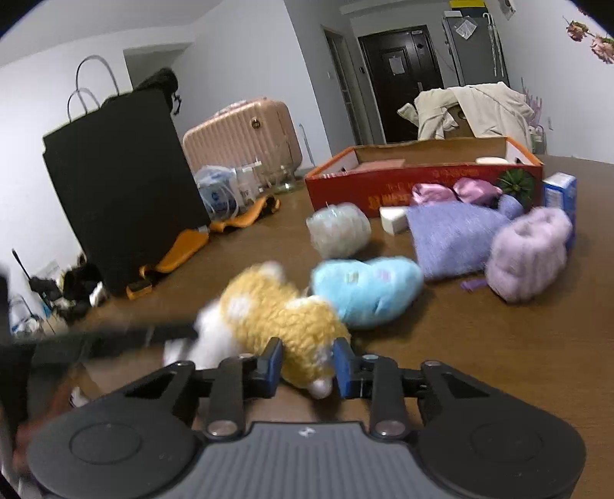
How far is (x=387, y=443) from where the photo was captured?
0.171ft

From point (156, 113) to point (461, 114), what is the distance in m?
1.097

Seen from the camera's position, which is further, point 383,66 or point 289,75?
point 383,66

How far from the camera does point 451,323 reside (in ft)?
0.623

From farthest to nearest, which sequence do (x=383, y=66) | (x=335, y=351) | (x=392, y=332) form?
1. (x=383, y=66)
2. (x=392, y=332)
3. (x=335, y=351)

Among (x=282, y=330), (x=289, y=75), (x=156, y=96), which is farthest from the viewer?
(x=289, y=75)

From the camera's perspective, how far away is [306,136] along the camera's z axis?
8.901ft

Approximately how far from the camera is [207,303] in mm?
313

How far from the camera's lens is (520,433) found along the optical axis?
0.044 meters

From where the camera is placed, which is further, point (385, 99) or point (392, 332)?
point (385, 99)

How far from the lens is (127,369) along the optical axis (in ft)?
0.804

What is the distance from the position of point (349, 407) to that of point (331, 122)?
3115mm

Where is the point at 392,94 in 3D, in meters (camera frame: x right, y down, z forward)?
(1.351, -2.948, 3.762)

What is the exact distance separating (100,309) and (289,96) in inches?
111.62

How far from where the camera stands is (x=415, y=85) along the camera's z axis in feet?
11.494

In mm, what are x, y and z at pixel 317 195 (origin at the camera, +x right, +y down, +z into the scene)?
(13, -117, 396)

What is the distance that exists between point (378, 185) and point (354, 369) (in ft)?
0.980

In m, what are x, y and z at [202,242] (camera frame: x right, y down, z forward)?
(-0.192, -0.063, 0.490)

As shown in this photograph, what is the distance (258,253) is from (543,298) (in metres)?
0.339

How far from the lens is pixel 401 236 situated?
12.50 inches

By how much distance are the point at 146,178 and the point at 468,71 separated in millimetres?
3025

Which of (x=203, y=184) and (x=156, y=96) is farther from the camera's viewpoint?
(x=203, y=184)

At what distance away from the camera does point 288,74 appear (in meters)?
2.346
